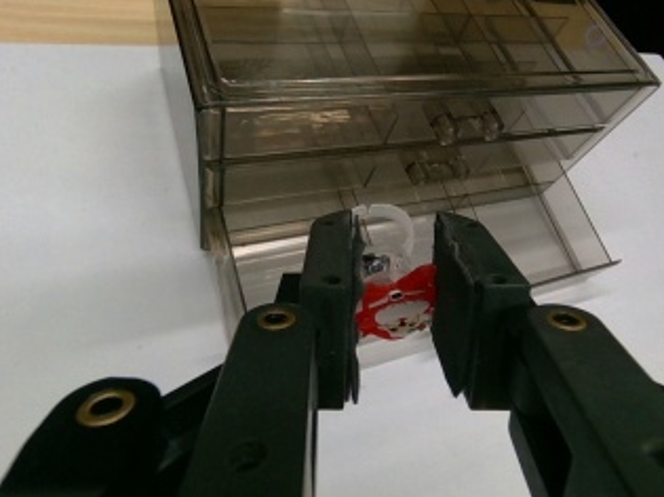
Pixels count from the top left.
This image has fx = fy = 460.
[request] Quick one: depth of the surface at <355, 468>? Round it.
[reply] The scene depth at the surface at <355, 468> is 0.20 metres.
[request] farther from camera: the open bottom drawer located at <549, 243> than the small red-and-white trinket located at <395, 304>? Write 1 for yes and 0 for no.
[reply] 1
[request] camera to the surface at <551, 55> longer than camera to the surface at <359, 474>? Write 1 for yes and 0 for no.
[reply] 1
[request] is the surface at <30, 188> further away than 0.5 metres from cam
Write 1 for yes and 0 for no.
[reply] 0
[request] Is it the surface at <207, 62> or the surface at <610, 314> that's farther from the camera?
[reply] Comparing the surface at <207, 62> with the surface at <610, 314>, the object at greater depth is the surface at <610, 314>.
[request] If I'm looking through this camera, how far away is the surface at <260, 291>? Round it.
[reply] Measured from the camera, the surface at <260, 291> is 0.23 metres away.
